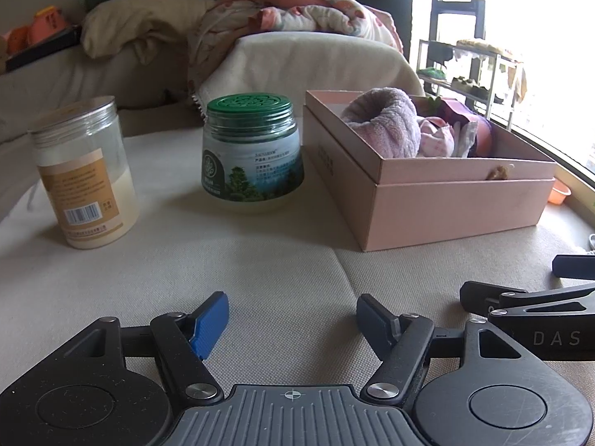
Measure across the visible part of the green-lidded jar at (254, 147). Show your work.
Physical size ~ 7.4 cm
Opposite edges: (202, 154), (300, 142)
Size in pixels = sqrt((300 - 202)**2 + (154 - 142)**2) = 99 px
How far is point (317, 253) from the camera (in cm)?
20.1
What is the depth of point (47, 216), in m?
0.233
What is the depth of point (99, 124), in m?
0.168
